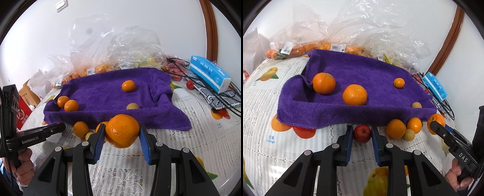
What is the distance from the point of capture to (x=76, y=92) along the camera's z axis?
0.319 m

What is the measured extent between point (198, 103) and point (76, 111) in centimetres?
27.6

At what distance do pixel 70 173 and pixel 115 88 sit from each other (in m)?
0.255

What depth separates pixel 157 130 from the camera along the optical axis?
15.1 centimetres

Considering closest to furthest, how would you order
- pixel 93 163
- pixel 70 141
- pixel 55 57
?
1. pixel 93 163
2. pixel 70 141
3. pixel 55 57

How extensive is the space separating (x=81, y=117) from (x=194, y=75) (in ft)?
1.153

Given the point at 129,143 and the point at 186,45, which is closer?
the point at 129,143

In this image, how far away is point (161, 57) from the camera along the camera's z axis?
0.793ft

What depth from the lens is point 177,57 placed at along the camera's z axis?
331 mm

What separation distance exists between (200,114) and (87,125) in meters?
0.238

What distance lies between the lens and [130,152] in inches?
5.17

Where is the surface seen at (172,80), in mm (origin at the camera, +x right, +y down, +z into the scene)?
(163, -73, 264)

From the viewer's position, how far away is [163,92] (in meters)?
0.169

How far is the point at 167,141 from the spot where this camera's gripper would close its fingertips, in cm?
7.8

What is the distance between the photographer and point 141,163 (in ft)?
0.374

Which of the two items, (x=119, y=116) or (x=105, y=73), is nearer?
(x=119, y=116)

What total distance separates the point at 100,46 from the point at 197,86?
356 mm

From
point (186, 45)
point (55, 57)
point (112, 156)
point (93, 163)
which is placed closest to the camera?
point (93, 163)

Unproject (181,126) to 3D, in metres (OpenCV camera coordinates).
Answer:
(0.106, 0.043, 0.138)

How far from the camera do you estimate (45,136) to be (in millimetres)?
111

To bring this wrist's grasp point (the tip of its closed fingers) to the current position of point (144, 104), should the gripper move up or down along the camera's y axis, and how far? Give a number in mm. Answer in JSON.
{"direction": "up", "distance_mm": 32}

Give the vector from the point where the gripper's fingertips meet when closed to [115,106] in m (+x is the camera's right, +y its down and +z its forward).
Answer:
(-0.017, -0.026, 0.088)

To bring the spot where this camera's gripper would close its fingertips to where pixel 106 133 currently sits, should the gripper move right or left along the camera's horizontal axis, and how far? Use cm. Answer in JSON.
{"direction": "left", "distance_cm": 2.0}

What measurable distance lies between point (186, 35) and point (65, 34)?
0.669m

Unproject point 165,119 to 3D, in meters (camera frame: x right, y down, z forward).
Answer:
(0.071, 0.028, 0.142)

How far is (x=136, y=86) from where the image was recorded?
266 mm
